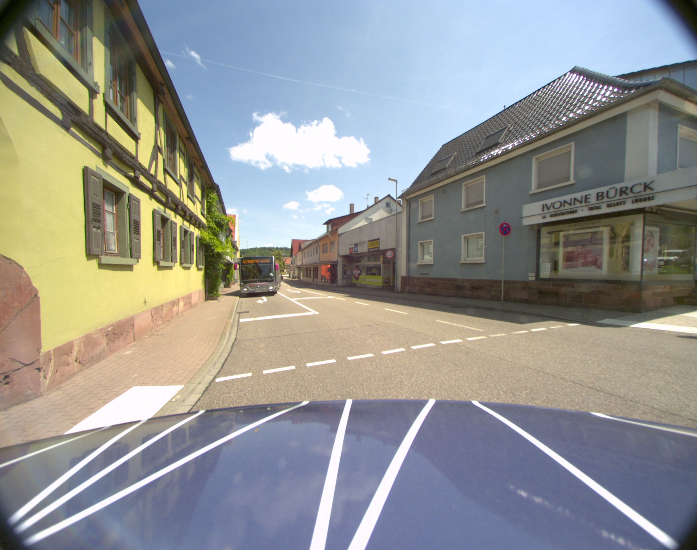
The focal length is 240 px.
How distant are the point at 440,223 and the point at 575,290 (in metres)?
7.15

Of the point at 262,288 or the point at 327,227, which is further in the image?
the point at 327,227

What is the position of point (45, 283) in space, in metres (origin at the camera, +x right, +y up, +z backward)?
(-3.92, -0.08, -3.15)

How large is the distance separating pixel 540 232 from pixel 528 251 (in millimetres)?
779

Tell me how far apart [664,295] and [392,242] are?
42.3 feet

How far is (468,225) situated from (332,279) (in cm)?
2245

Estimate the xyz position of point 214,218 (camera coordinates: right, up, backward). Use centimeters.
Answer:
(-755, 332, -1369)

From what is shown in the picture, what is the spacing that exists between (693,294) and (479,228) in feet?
22.8

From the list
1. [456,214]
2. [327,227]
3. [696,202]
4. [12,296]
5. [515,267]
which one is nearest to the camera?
[12,296]

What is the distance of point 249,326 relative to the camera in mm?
8280

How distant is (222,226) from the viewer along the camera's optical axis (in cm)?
1409

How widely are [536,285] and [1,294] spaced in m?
13.1

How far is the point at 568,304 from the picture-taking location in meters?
8.75

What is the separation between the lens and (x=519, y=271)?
33.6 ft

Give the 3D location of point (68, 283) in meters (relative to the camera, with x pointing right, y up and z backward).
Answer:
(-4.10, -0.08, -3.58)

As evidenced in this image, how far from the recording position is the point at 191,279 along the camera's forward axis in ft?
35.7

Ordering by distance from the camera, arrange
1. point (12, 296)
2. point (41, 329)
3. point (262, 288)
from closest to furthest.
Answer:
point (12, 296)
point (41, 329)
point (262, 288)

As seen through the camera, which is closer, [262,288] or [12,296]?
[12,296]

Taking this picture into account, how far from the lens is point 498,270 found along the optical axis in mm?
11025

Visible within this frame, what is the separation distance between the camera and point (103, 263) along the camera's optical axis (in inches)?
183

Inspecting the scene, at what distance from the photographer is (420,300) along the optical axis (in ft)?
43.2

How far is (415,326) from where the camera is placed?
728 cm

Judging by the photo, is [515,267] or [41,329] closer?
[41,329]
